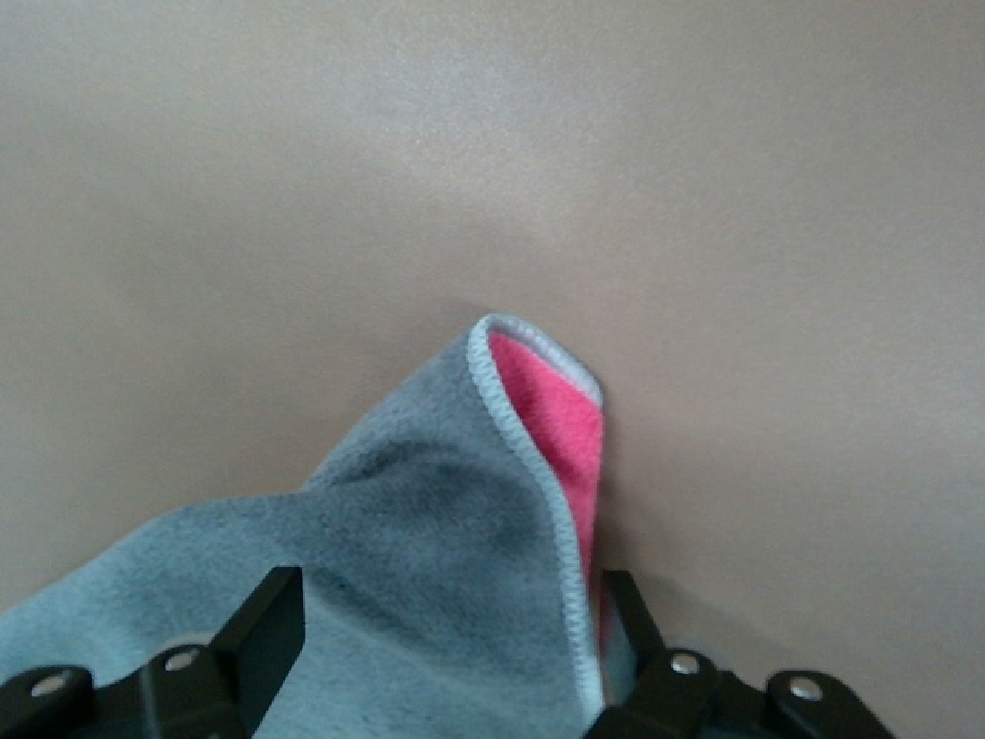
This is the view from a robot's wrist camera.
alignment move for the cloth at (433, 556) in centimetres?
0.6 to the left / 1.2 up

